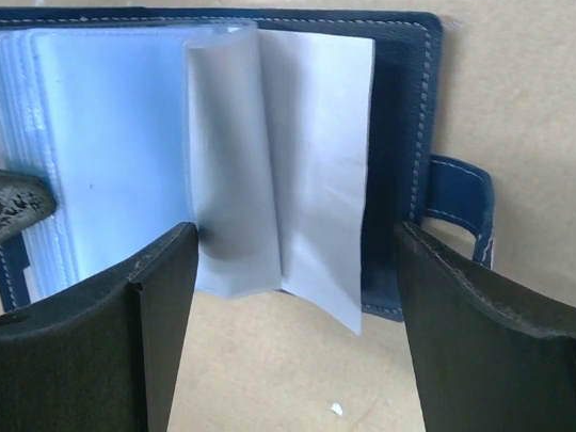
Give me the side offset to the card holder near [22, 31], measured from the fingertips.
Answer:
It comes to 2.9 inches left.
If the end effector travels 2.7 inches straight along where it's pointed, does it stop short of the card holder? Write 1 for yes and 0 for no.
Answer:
0
